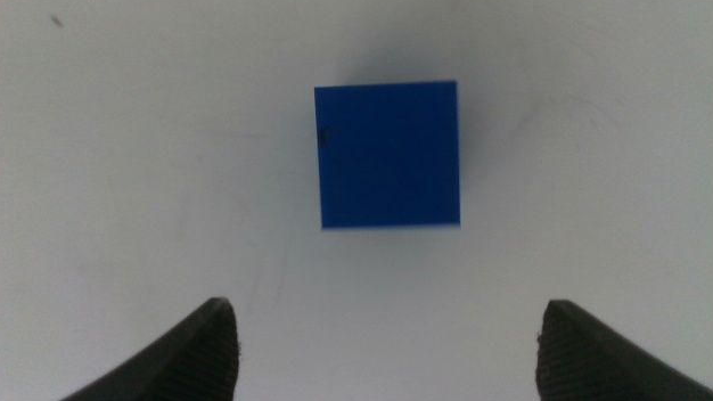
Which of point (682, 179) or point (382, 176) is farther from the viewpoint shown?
point (682, 179)

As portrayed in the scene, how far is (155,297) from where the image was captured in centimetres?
24.3

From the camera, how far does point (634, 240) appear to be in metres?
0.228

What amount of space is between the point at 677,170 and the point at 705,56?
1.92 inches

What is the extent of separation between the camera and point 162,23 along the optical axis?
229mm

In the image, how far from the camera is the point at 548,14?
21.9cm

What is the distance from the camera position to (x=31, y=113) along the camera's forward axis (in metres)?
0.236

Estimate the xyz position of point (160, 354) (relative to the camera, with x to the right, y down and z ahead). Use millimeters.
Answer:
(-34, 27, 89)

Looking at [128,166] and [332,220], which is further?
[128,166]

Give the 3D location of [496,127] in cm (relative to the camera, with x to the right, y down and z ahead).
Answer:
(6.1, -3.2, 22.5)

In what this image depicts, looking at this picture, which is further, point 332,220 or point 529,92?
point 529,92

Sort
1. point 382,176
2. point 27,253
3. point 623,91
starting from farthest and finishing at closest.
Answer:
point 27,253, point 623,91, point 382,176

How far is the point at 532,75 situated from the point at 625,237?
8.2 centimetres

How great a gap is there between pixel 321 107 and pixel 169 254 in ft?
0.373

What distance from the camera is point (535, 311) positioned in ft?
0.767

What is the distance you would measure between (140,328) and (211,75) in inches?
4.86

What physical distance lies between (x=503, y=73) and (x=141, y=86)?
0.161 metres

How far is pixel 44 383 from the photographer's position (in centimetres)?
25.0

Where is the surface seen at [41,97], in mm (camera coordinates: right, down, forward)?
(-144, -47, 235)

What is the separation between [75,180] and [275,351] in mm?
122

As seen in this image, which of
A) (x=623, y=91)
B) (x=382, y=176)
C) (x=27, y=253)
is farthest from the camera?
(x=27, y=253)

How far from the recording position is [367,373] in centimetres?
24.2

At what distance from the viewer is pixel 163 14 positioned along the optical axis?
22.8 centimetres
